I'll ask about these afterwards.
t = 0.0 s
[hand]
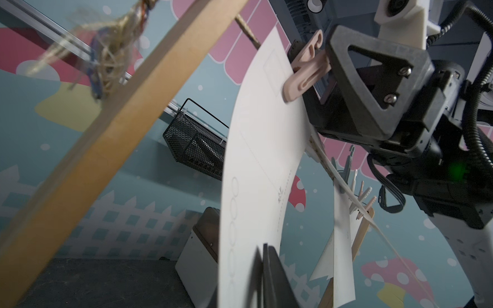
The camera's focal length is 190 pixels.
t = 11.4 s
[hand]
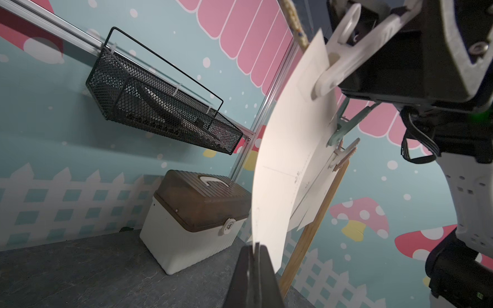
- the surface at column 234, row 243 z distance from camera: 0.80 meters.
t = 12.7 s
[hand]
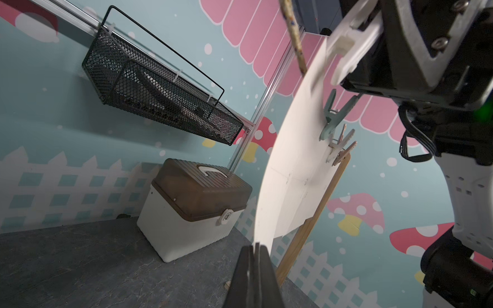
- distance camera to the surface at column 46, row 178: 0.43 meters.
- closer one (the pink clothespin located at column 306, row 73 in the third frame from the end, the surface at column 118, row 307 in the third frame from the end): The pink clothespin located at column 306, row 73 in the third frame from the end.
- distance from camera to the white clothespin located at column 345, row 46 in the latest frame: 0.11 meters.
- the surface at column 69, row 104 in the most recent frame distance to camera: 0.40 meters.
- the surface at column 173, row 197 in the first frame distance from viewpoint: 0.64 meters.
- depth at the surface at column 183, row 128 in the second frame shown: 0.43 meters.
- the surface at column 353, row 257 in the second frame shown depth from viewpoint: 0.68 meters.
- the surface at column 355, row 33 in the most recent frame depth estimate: 0.10 meters.
